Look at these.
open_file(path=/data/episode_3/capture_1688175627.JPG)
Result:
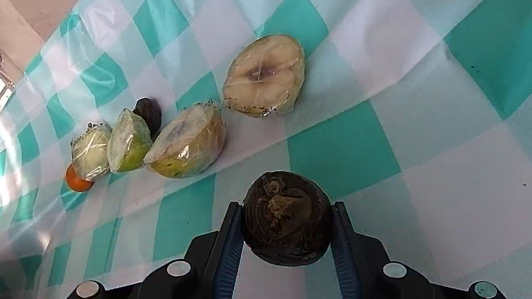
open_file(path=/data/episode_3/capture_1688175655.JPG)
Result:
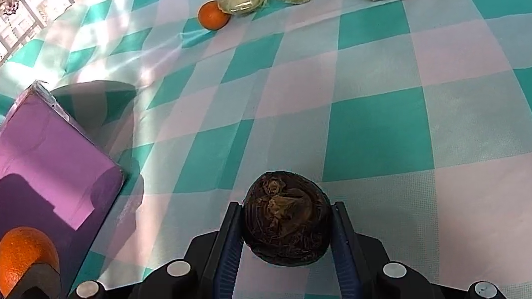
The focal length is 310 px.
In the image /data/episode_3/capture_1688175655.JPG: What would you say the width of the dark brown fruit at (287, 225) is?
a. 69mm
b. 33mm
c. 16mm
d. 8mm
b.
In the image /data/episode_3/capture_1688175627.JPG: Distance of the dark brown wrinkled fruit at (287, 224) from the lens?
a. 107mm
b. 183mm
a.
